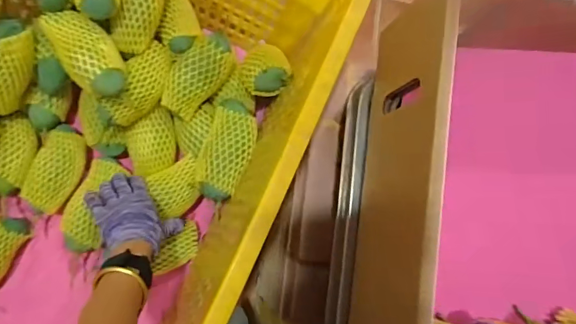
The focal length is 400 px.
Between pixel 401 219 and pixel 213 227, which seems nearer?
pixel 401 219

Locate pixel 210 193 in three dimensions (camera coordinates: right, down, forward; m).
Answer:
(-0.108, 0.043, 0.534)

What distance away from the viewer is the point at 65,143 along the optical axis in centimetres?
52.9

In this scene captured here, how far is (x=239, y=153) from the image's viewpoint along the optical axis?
531 mm

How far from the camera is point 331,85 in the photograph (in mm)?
378

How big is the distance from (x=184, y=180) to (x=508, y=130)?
48.3 cm

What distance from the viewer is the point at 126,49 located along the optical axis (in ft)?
1.64

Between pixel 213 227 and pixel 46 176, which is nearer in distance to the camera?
pixel 46 176

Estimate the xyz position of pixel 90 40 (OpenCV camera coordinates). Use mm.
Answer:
(-244, -150, 457)

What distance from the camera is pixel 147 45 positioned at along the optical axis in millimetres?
513

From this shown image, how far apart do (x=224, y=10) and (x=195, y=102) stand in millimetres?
155

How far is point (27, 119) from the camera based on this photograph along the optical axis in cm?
53.1

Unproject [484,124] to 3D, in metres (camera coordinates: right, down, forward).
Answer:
(0.301, -0.059, 0.681)

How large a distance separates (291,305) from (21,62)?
1.461ft

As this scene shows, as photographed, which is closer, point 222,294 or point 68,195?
point 222,294

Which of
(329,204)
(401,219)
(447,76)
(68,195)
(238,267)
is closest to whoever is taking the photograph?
(447,76)

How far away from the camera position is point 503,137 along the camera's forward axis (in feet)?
2.16

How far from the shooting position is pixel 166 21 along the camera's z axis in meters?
0.53

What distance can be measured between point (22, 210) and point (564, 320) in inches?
26.12

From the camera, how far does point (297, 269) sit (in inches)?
18.60

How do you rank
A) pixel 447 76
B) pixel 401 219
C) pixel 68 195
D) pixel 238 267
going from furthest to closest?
pixel 68 195 > pixel 401 219 > pixel 238 267 > pixel 447 76

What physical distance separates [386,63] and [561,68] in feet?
0.93

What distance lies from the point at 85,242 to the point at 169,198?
13.0 centimetres
